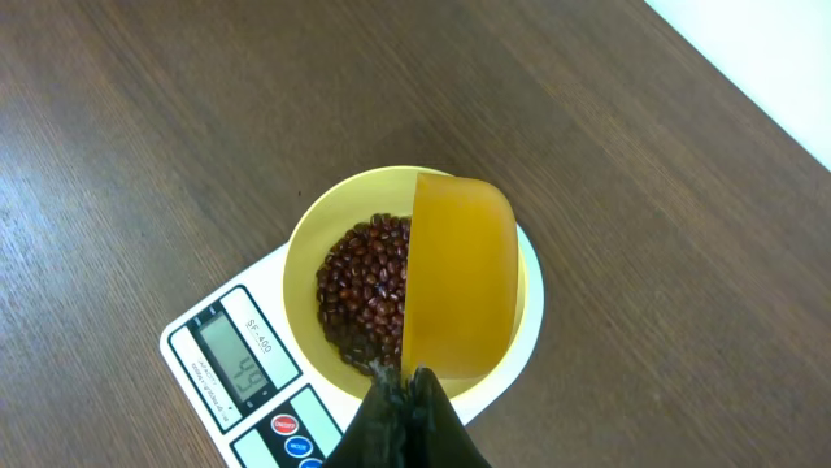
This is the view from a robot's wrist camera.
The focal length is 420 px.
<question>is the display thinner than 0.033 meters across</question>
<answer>yes</answer>
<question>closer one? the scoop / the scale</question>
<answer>When the scoop and the scale are compared by distance to the camera, the closer is the scoop.</answer>
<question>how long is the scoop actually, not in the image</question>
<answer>The longest visible dimension of the scoop is 0.056 meters.</answer>
